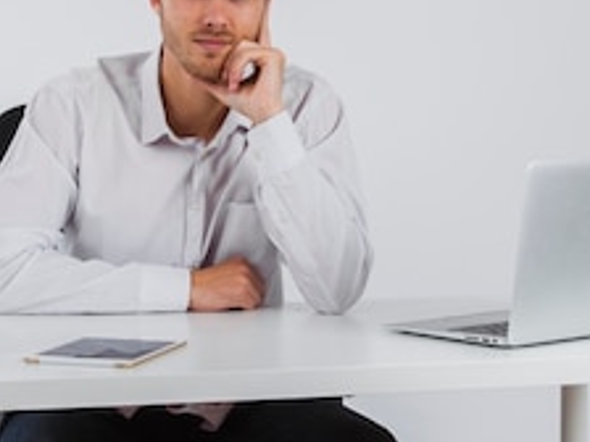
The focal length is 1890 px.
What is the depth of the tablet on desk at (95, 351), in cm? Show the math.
Endpoints: (25, 357), (185, 344)
Real span ≈ 17.9 cm
Span in pixels = √((185 − 25)² + (357 − 344)²) = 161 px
Depth = focal length × real span / span in pixels = 1890 × 17.9 / 161 = 210.1 cm
